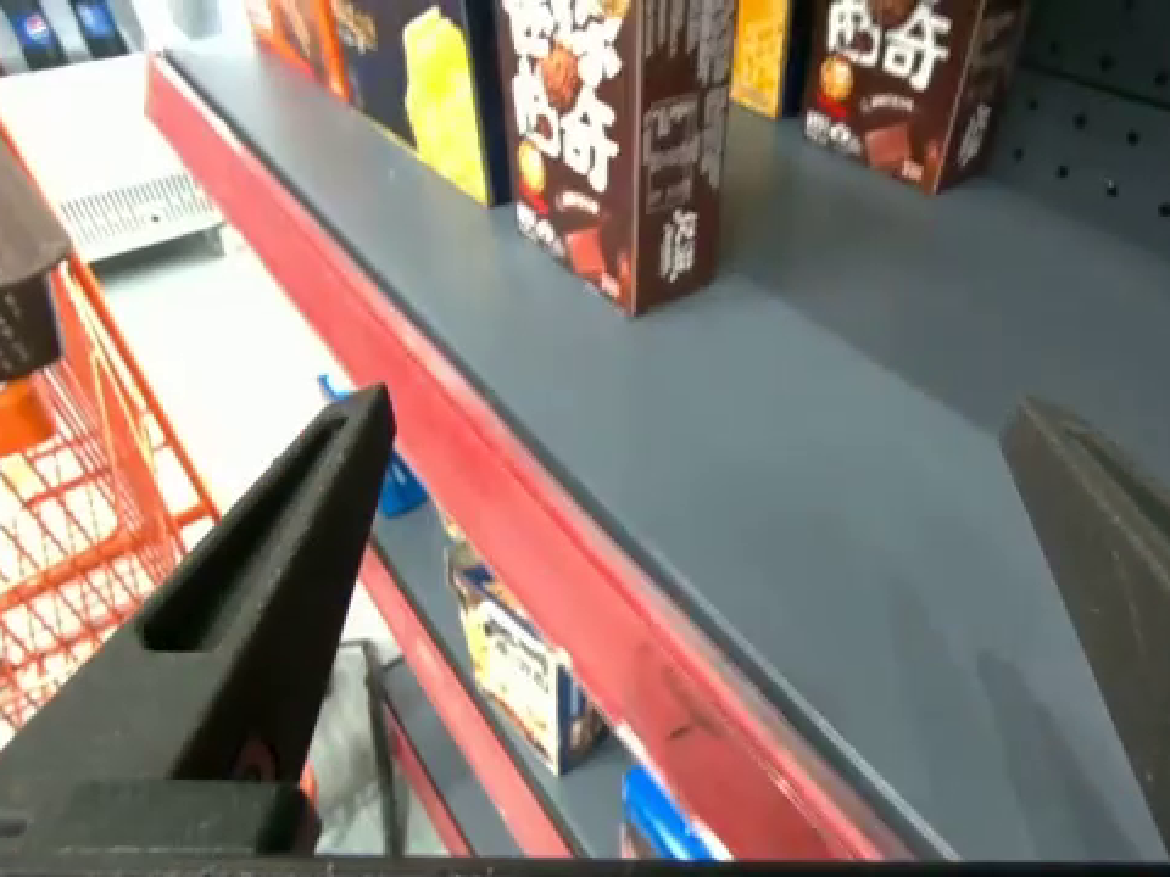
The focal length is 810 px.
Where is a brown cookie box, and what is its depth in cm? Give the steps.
Position in the image: (912, 59)
Edge pixels: (810, 74), (1001, 99)
Size in the image = sqrt((1001 - 810)^2 + (99 - 74)^2) = 193 px
True size ≈ 10.2 cm
Depth = focal length * true size / size in the image = 810 * 10.2 / 193 = 42.8 cm
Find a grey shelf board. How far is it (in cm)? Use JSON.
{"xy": [761, 425], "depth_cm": 29.5}
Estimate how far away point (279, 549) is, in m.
0.090
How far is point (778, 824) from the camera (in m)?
0.219
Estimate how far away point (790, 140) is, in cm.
46.8
